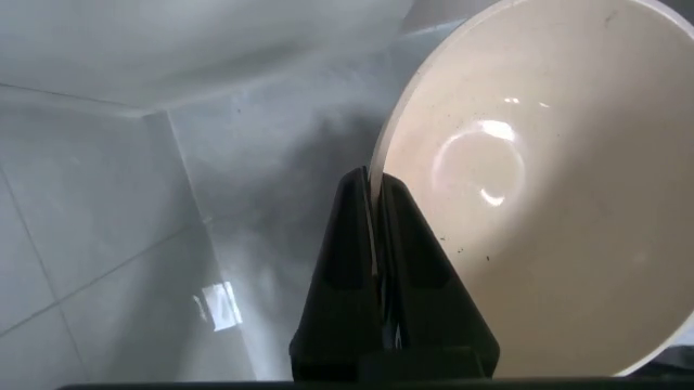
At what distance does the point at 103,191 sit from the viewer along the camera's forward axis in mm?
461

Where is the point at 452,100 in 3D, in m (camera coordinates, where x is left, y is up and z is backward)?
(-0.049, 0.047, -0.164)

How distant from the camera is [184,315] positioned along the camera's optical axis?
598mm

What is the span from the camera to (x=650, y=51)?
0.464ft

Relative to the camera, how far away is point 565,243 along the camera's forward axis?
185 mm

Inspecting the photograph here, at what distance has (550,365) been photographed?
156mm

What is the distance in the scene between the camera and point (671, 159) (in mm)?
157

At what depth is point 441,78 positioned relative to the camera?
147 millimetres

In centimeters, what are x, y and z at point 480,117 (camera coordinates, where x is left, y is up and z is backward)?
(-6.8, 4.2, -17.9)

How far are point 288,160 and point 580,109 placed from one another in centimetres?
59.9

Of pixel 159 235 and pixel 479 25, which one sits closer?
pixel 479 25

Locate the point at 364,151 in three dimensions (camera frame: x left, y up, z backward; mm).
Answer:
(-37, 101, -726)

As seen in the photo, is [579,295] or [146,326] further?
[146,326]

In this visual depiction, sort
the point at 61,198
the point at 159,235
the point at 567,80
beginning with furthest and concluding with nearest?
the point at 159,235
the point at 61,198
the point at 567,80

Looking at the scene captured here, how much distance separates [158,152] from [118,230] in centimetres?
19.4

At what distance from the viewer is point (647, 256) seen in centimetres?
16.6

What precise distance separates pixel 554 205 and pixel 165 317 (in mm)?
555

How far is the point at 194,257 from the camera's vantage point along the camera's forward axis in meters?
0.672

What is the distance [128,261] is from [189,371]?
0.222 m

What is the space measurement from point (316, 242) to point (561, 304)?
62.3 centimetres

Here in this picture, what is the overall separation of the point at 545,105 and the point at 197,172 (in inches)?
26.29

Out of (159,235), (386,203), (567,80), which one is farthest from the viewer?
(159,235)

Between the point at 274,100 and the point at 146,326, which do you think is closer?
the point at 146,326
